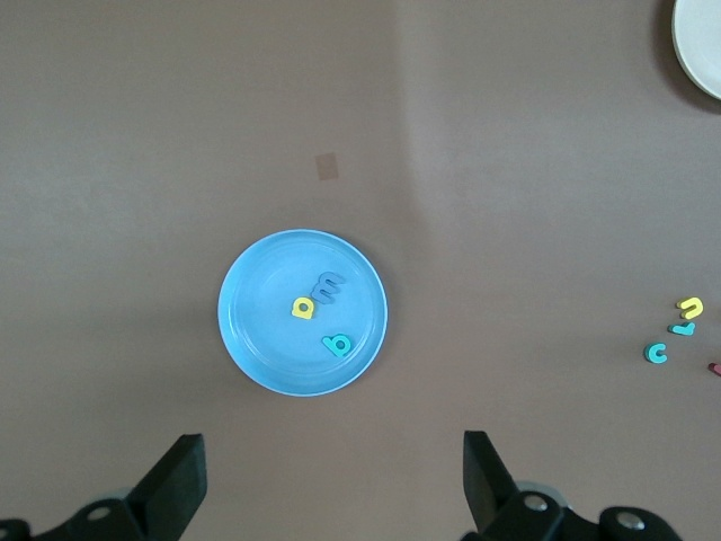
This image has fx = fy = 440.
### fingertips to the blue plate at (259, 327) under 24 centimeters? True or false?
false

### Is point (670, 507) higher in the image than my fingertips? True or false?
false

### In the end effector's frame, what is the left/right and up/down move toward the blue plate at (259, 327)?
left: 11.7 centimeters; down: 3.3 centimeters

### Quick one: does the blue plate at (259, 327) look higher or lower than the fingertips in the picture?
higher

